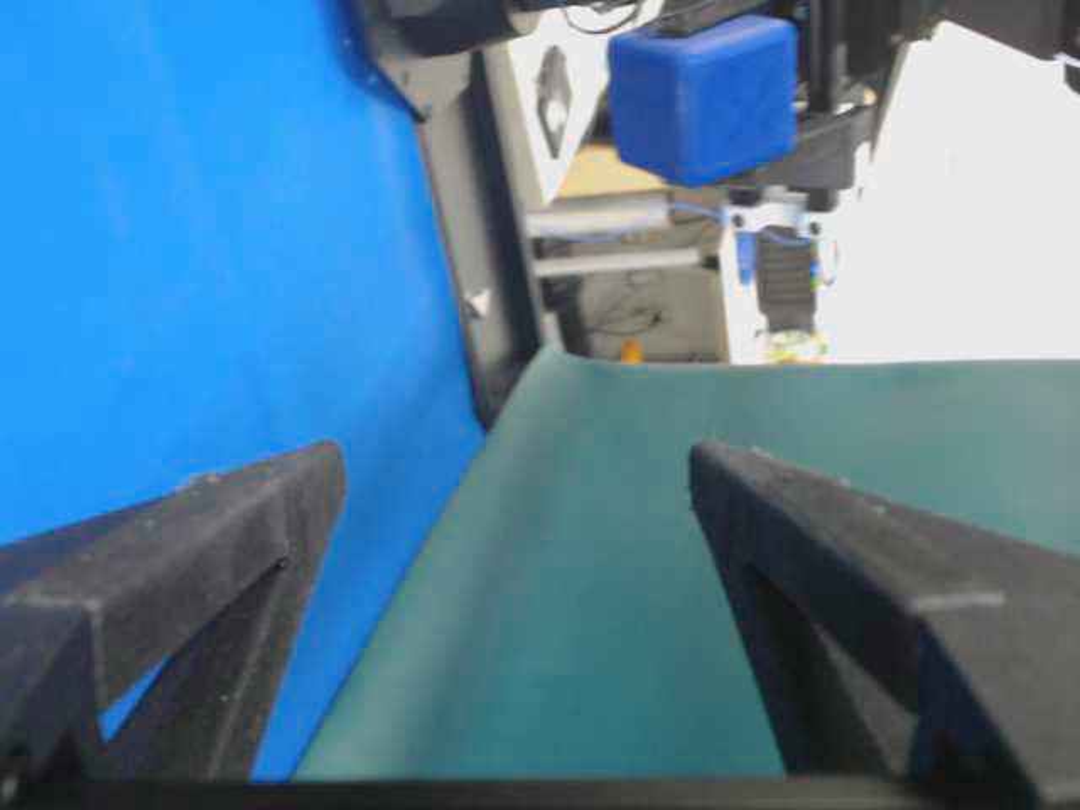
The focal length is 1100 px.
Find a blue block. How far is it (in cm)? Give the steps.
Pixel: (702, 102)
Endpoints: (613, 115), (796, 91)
Apparent size = sqrt((796 - 613)^2 + (115 - 91)^2) = 185 px
Real size ≈ 5.3 cm
Distance from the camera = focal length * real size / apparent size = 1100 * 5.3 / 185 = 31.5 cm
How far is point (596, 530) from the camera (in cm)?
80.1
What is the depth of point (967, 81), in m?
2.630
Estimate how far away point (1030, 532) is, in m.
0.705
